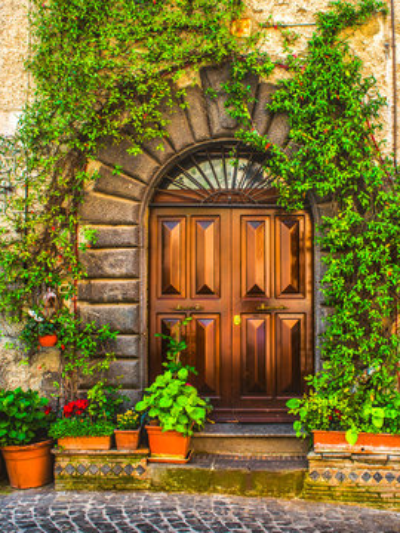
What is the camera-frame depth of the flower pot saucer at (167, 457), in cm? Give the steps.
Opposite edges: (147, 460), (191, 457)
Actual size across the line of sight ≈ 36.9 cm
Size in pixels = sqrt((191 - 147)^2 + (460 - 457)^2) = 44 px
Focal length ≈ 500 px
Depth = focal length * actual size / size in pixels = 500 * 36.9 / 44 = 419.3 cm
